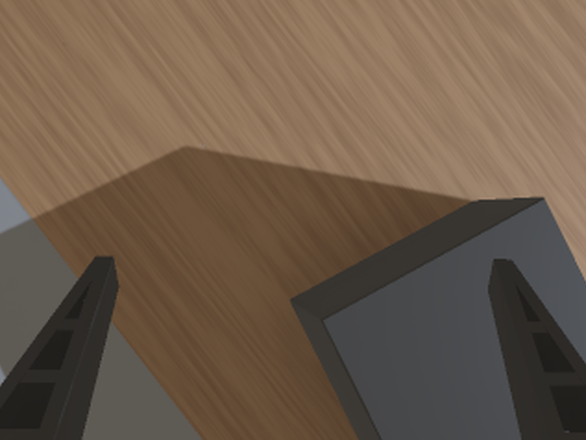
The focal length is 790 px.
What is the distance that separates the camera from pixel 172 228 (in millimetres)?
369

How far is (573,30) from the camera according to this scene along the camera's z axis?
1.317 feet

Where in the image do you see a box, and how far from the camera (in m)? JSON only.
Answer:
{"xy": [448, 348], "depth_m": 0.312}

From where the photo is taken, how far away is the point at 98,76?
363mm

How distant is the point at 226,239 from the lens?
1.223 ft
